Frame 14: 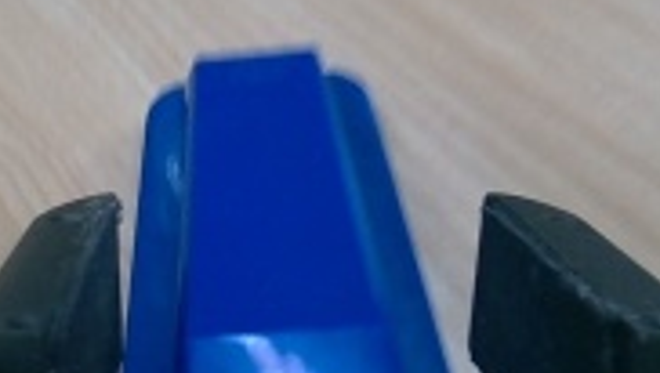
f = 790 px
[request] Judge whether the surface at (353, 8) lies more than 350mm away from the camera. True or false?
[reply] false
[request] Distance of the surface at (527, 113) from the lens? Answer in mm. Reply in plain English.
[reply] The range from the camera to the surface at (527, 113) is 182mm.
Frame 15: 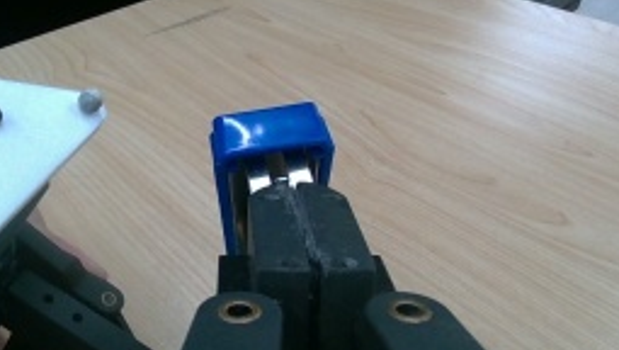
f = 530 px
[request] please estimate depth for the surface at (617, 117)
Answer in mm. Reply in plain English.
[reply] From the viewpoint of this photo, the surface at (617, 117) is 357mm away.
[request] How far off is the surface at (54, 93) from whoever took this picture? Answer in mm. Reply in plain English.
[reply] The distance between the lens and the surface at (54, 93) is 113mm.
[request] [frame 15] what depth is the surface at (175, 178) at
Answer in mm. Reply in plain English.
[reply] The range from the camera to the surface at (175, 178) is 302mm.
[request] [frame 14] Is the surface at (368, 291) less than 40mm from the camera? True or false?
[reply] false
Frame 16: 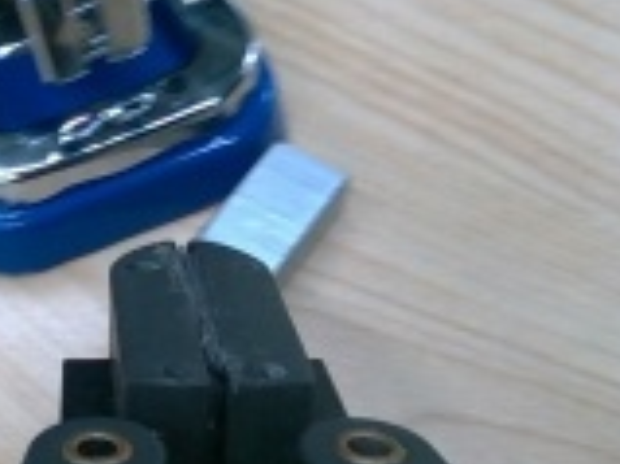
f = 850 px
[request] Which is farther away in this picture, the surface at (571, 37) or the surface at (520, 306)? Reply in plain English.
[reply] Between the surface at (571, 37) and the surface at (520, 306), the more distant from the lens is the surface at (571, 37).
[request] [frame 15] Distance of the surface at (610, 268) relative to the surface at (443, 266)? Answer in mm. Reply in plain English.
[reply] The Euclidean distance from the surface at (443, 266) to the surface at (610, 268) measures 76mm.
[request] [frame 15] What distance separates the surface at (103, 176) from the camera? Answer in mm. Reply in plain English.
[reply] From the look of it, the surface at (103, 176) is 302mm from the camera.
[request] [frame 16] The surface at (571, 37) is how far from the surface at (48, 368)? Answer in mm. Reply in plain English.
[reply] A string stretched from the surface at (48, 368) to the surface at (571, 37) would measure 103mm.
